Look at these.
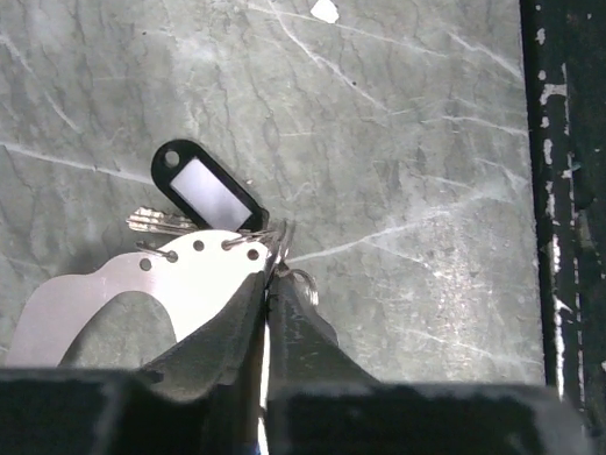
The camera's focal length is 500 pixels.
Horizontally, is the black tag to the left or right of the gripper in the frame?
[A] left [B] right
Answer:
A
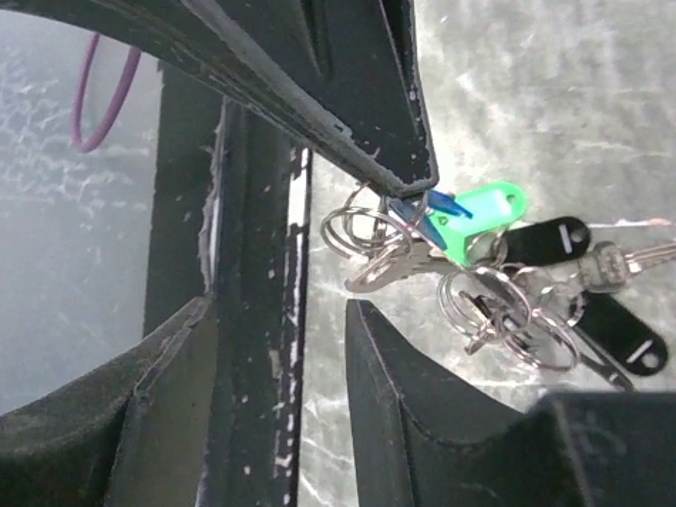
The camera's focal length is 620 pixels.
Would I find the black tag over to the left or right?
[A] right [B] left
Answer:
A
